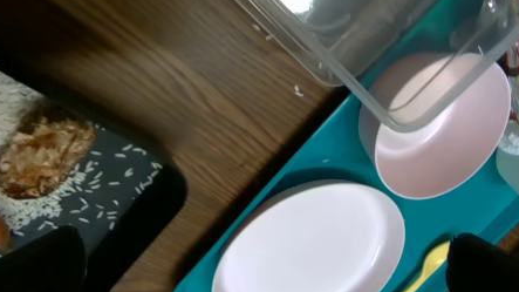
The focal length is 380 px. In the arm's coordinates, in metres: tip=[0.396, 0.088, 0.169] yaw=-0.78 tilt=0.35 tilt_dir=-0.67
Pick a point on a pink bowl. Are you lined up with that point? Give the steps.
Pink bowl: at (428, 158)
Spot straight below the gripper: (174, 60)
Error right in the picture ≈ 0.205 m
Error up in the picture ≈ -0.099 m
Picture right, in the arm's axes = (cos(yaw), sin(yaw)) = (cos(-0.78), sin(-0.78)) = (0.711, -0.703)
Picture up, in the arm's axes = (-sin(yaw), cos(yaw)) = (0.703, 0.711)
Move = error right × picture right + error up × picture up = 0.205 × (0.711, -0.703) + (-0.099) × (0.703, 0.711) = (0.076, -0.215) m
Goal = tip + move = (0.396, 0.088) + (0.076, -0.215) = (0.472, -0.127) m
Distance to move = √(0.076² + (-0.215)²) = 0.228 m
Lined up (within 0.02 m)? 0.228 ≥ 0.02, so no
